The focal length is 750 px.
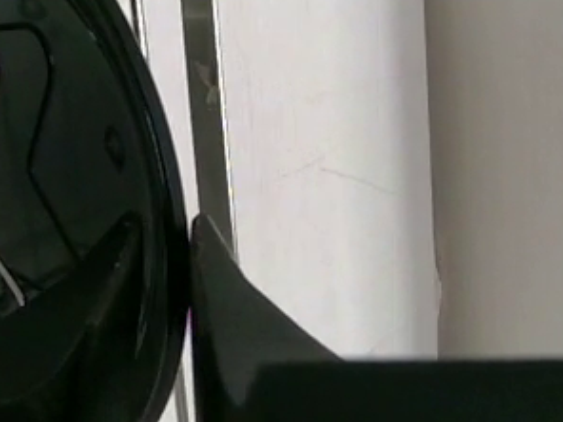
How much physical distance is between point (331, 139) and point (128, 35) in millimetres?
268

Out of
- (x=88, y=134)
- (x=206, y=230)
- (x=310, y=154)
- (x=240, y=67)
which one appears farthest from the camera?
(x=310, y=154)

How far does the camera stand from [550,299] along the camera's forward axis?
0.451 metres

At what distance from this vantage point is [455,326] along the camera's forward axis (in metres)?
0.501

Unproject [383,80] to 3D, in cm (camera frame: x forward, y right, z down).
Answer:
(42.4, 5.6, -7.4)

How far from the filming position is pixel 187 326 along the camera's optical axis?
0.465ft

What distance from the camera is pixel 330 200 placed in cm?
40.5

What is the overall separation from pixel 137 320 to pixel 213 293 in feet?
0.114

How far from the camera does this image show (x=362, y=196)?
0.425 meters

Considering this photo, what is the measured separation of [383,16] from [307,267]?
0.477ft

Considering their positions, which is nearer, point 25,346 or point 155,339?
point 25,346

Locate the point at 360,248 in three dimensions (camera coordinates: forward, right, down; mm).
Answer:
(430, 43, 20)

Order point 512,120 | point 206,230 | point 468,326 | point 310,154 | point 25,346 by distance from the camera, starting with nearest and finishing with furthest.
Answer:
point 25,346, point 206,230, point 310,154, point 512,120, point 468,326

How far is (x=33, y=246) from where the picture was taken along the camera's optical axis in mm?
177

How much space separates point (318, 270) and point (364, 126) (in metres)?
0.084

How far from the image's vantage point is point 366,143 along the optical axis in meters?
0.422

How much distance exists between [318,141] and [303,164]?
1.6 cm

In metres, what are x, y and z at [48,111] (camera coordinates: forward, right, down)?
(0.160, -0.052, -0.022)

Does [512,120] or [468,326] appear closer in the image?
[512,120]

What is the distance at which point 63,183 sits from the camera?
0.538ft

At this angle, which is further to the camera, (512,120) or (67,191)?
(512,120)

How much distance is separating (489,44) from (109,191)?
331mm

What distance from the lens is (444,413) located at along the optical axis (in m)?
0.034
